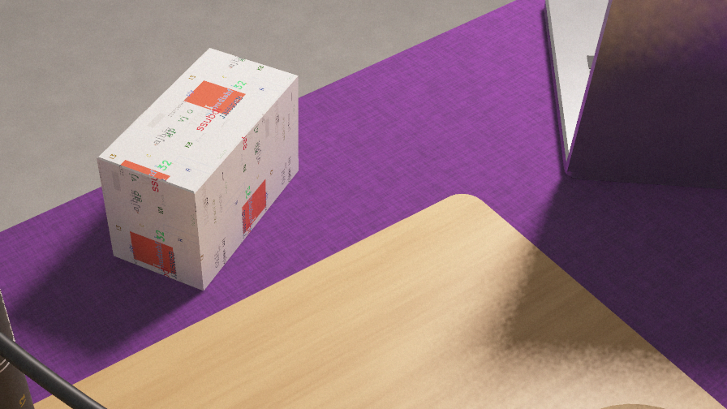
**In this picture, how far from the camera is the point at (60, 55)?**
2276 millimetres

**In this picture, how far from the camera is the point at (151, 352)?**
577 millimetres

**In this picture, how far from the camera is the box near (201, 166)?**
575 millimetres

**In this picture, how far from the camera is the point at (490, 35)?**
818 millimetres

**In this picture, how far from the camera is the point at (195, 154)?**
583 millimetres

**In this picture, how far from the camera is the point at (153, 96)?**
2184 millimetres

